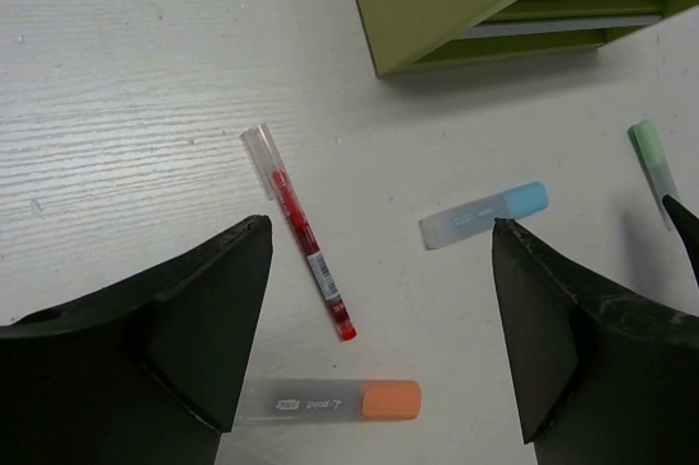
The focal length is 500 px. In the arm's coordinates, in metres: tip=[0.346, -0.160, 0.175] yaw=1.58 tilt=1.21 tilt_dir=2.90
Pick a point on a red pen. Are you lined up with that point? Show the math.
Red pen: at (258, 141)
Spot straight below the gripper: (229, 260)
Gap right in the image ~ 0.009 m
Gap up in the image ~ 0.070 m
Image right, in the arm's axes = (cos(yaw), sin(yaw)) = (cos(1.58), sin(1.58)) = (-0.009, 1.000)
Image up, in the arm's axes = (-sin(yaw), cos(yaw)) = (-1.000, -0.009)
Move = gap right * image right + gap up * image up = 0.009 * (-0.009, 1.000) + 0.070 * (-1.000, -0.009) = (-0.070, 0.008) m
New position = tip + move = (0.346, -0.160) + (-0.070, 0.008) = (0.276, -0.152) m
Distance to move = sqrt((-0.070)**2 + 0.008**2) = 0.070 m
Lined up (within 0.02 m)? 0.070 >= 0.02, so no
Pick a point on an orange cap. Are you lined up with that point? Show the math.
Orange cap: at (388, 399)
Spot straight below the gripper: (229, 260)
Gap right in the image ~ 0.099 m
Gap up in the image ~ -0.081 m
Image right, in the arm's axes = (cos(yaw), sin(yaw)) = (cos(1.58), sin(1.58)) = (-0.009, 1.000)
Image up, in the arm's axes = (-sin(yaw), cos(yaw)) = (-1.000, -0.009)
Move = gap right * image right + gap up * image up = 0.099 * (-0.009, 1.000) + (-0.081) * (-1.000, -0.009) = (0.080, 0.100) m
New position = tip + move = (0.346, -0.160) + (0.080, 0.100) = (0.426, -0.060) m
Distance to move = sqrt(0.080**2 + 0.100**2) = 0.128 m
Lined up (within 0.02 m)? 0.128 >= 0.02, so no
